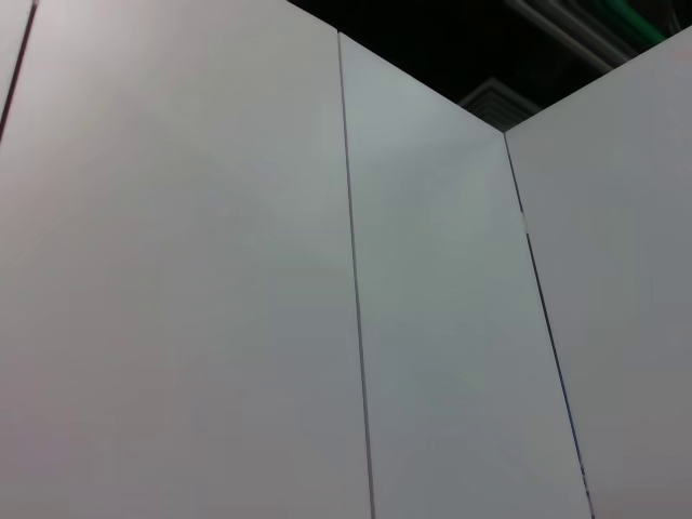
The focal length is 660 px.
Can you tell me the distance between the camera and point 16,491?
470 millimetres

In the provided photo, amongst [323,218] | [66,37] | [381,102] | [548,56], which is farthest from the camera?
[548,56]

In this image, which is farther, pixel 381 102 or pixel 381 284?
pixel 381 102

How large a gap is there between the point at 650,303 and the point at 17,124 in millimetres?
795

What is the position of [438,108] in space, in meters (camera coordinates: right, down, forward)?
(0.162, -0.252, 1.075)

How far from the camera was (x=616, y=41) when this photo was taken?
244.5cm

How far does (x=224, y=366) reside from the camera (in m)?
0.617

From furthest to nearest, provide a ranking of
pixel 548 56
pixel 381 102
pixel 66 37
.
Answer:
pixel 548 56 → pixel 381 102 → pixel 66 37

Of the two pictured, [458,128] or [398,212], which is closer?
[398,212]

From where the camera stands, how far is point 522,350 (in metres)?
0.935

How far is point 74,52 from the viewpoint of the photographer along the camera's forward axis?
657 mm

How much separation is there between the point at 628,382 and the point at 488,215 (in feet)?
1.033

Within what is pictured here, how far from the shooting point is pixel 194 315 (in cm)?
62.0

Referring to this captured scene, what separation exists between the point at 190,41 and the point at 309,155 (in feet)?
0.621

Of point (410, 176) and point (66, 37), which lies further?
point (410, 176)

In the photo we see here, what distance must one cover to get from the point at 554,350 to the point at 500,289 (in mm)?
124

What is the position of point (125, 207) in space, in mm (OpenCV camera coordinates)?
(-199, -53, 621)

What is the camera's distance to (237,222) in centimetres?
69.9

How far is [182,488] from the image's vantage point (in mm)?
544

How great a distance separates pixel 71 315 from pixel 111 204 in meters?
0.118

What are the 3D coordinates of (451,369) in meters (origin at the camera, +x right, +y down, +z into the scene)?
(0.140, 0.133, 0.822)

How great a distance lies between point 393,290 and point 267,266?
18.5cm

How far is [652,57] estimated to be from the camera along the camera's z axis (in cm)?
102.3
